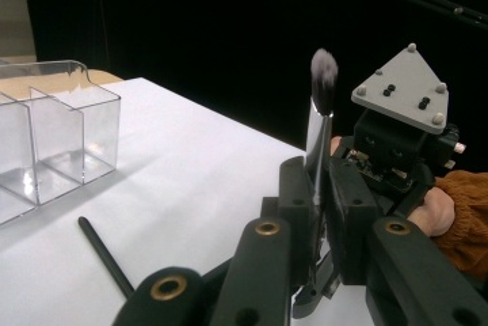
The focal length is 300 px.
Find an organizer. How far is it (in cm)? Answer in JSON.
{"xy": [58, 110], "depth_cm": 22.8}
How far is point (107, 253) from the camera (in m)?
0.233
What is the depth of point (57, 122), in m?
0.232
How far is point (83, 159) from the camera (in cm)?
27.2
